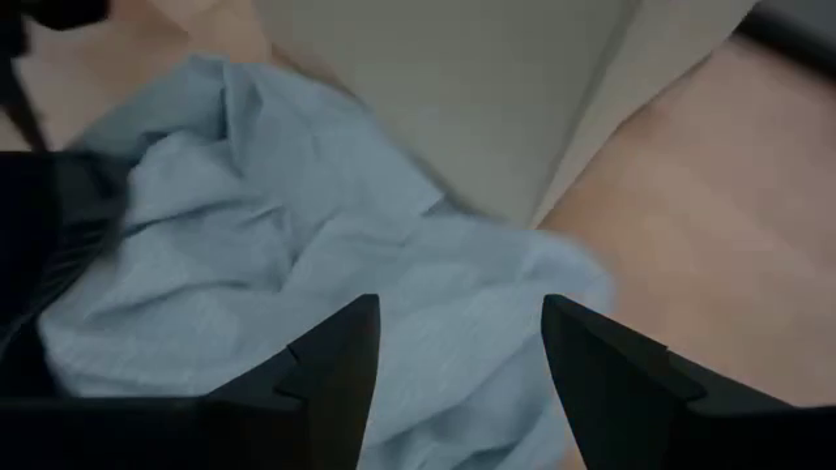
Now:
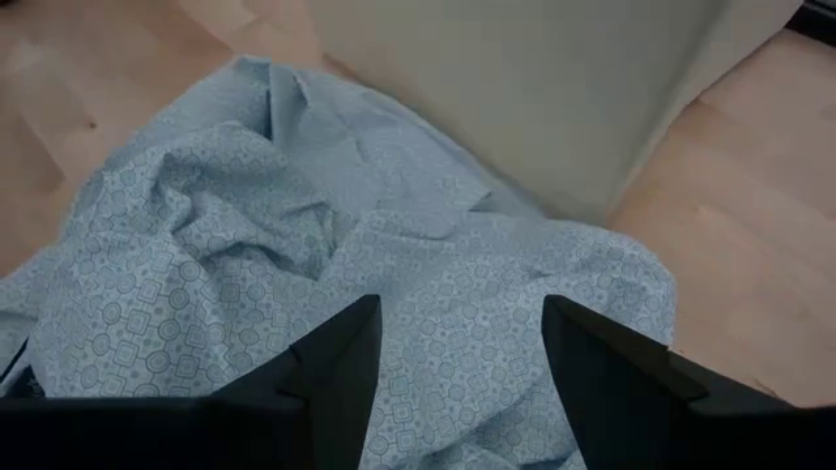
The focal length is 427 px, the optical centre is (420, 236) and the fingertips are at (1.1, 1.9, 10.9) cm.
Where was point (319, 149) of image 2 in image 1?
[276, 148]
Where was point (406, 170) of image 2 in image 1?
[362, 173]
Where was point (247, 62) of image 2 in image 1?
[201, 59]
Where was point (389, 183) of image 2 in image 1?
[346, 186]
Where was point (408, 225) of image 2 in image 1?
[367, 229]
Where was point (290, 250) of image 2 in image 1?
[252, 254]
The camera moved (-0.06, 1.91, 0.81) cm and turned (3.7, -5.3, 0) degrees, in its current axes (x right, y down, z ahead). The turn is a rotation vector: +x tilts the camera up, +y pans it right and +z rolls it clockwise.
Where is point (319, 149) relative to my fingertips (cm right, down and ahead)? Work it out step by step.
In image 1: (276, 148)
Lens distortion: small
Corrected for the turn = (276, 148) rotated by (-3.7, 5.3, 0) degrees = (320, 178)
Shift in y = 178 - 149 = 29 px
Pixels from centre = 178 - 236 = -58 px
Depth = (focal length · move down - pixels from centre · move ahead) / shift = (427 · 1.91 - (-58) · 0.81) / 29 = (815.57 - (-46.98)) / 29 = 862.55 / 29 = 29.7 cm
Right of the camera = (x - centre x) · depth / focal length = (319 - 420) · 29.7 / 427 = -7.0 cm
Down from the camera = (y - centre y) · depth / focal length = (149 - 236) · 29.7 / 427 = -6.1 cm
From the fingertips = (right, down, depth) - fingertips = (-7.0, -6.1, 29.7) - (1.1, 1.9, 10.9) = (-8.1, -8.0, 18.8) cm
Between the fingers? no
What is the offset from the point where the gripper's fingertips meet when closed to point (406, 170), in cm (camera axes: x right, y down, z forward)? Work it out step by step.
In image 1: (362, 173)
Lens distortion: small
Corrected for the turn = (362, 173) rotated by (-3.7, 5.3, 0) degrees = (402, 201)
Shift in y = 201 - 170 = 31 px
Pixels from centre = 201 - 236 = -35 px
Depth = (focal length · move down - pixels from centre · move ahead) / shift = (427 · 1.91 - (-35) · 0.81) / 31 = (815.57 - (-28.35)) / 31 = 843.92 / 31 = 27.2 cm
Right of the camera = (x - centre x) · depth / focal length = (406 - 420) · 27.2 / 427 = -0.9 cm
Down from the camera = (y - centre y) · depth / focal length = (170 - 236) · 27.2 / 427 = -4.2 cm
From the fingertips = (right, down, depth) - fingertips = (-0.9, -4.2, 27.2) - (1.1, 1.9, 10.9) = (-2.0, -6.1, 16.3) cm
Between the fingers? no
